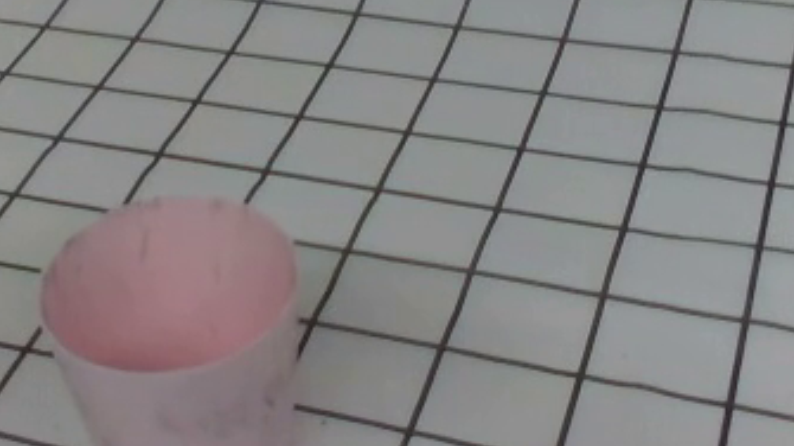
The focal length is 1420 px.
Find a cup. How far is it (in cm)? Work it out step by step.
Location: (169, 302)
Edges: (60, 364), (295, 364)
Size in pixels = 295 - 60 = 235 px
Real size: about 6.8 cm
Distance from the camera = focal length * real size / size in pixels = 1420 * 6.8 / 235 = 41.1 cm
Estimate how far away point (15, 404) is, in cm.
50.1
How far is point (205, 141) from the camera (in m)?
0.605
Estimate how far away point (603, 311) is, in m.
0.515
